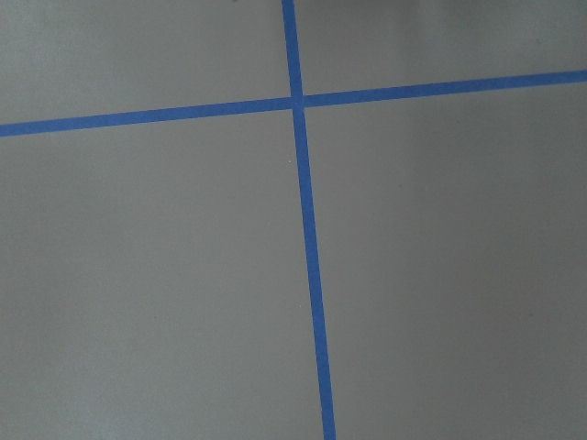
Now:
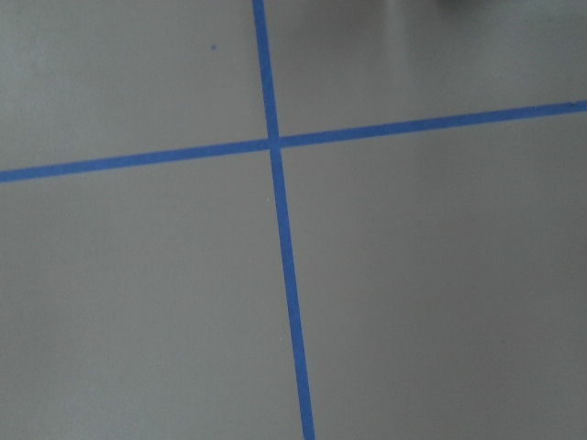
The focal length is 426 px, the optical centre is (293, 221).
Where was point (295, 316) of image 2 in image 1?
[315, 284]
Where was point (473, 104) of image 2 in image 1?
[507, 67]
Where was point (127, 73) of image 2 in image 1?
[144, 24]
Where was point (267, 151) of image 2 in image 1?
[290, 110]
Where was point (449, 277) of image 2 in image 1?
[476, 246]
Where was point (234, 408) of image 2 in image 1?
[250, 377]
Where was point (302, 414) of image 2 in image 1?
[320, 385]
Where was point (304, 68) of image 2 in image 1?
[331, 23]
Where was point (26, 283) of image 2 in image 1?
[34, 243]
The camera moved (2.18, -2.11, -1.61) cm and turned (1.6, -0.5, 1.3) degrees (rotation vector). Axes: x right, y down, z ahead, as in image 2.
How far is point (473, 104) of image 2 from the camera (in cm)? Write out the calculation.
Same point in image 1: (507, 67)
Lens distortion: small
Corrected for the turn = (507, 67) rotated by (-1.6, 0.5, -1.3) degrees = (506, 75)
Disparity in x = 506 - 473 = 33 px
Pixels from centre = 506 - 293 = 213 px
Depth = (focal length × move right - pixels from centre × move ahead) / disparity = (426 × 2.18 - 213 × (-1.61)) / 33 = (928.68 - (-342.93)) / 33 = 1271.61 / 33 = 38.5 cm
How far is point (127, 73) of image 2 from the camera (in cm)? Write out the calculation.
Same point in image 1: (144, 24)
Lens distortion: small
Corrected for the turn = (144, 24) rotated by (-1.6, 0.5, -1.3) degrees = (146, 42)
Disparity in y = 42 - 73 = -31 px
Pixels from centre = 42 - 221 = -179 px
Depth = (focal length × move down - pixels from centre × move ahead) / disparity = (426 × (-2.11) - (-179) × (-1.61)) / (-31) = (-898.86 - 288.19) / (-31) = -1187.05 / (-31) = 38.3 cm
